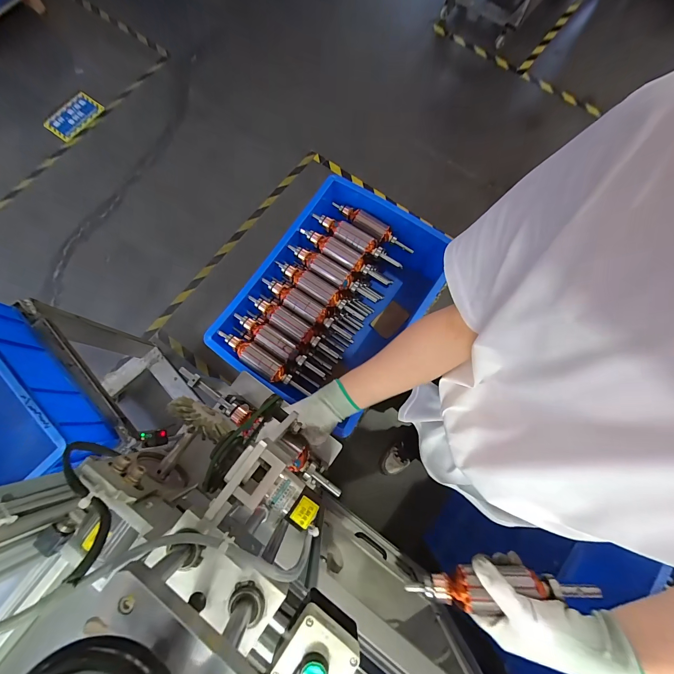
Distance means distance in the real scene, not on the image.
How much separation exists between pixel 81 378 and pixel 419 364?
0.798m

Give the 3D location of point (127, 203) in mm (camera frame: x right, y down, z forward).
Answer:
(-1171, -746, 1710)

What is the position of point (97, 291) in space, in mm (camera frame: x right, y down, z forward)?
(-1217, -230, 1560)

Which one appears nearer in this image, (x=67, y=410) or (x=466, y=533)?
(x=67, y=410)

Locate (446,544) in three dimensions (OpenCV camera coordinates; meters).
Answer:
(0.425, 0.809, 1.192)

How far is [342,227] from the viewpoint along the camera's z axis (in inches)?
26.04

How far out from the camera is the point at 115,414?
73.7cm

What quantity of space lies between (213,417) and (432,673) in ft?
2.037

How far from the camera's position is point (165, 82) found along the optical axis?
150.4 centimetres

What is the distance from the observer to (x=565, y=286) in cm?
20.6

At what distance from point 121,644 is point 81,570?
8.8 cm

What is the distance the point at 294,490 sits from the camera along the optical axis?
0.292 m

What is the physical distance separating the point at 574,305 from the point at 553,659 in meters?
0.371

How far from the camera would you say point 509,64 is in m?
1.586

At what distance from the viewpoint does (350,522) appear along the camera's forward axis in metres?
1.111

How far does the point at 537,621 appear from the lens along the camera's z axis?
320 mm

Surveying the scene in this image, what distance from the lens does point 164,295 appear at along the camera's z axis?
1785mm

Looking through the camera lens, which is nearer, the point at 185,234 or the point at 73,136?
the point at 73,136

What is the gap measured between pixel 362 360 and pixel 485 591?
482 millimetres

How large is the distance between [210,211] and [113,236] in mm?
585

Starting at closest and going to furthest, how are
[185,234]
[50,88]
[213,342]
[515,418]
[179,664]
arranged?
[179,664], [515,418], [213,342], [50,88], [185,234]

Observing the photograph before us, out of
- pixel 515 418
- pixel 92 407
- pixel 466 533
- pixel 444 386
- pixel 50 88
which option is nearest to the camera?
pixel 515 418

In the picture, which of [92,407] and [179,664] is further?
[92,407]
